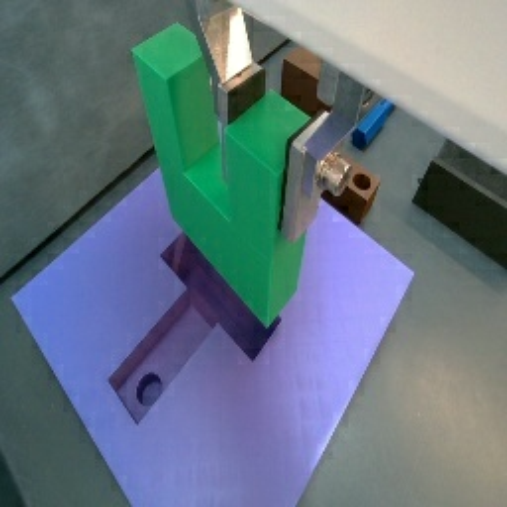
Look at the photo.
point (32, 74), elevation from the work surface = 89 mm
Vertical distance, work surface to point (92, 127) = 44 mm
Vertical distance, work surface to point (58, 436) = 0 mm
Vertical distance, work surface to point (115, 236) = 54 mm
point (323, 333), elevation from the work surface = 53 mm
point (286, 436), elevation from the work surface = 53 mm
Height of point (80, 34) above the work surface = 95 mm
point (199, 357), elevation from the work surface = 53 mm
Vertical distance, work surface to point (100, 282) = 53 mm
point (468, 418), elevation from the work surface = 0 mm
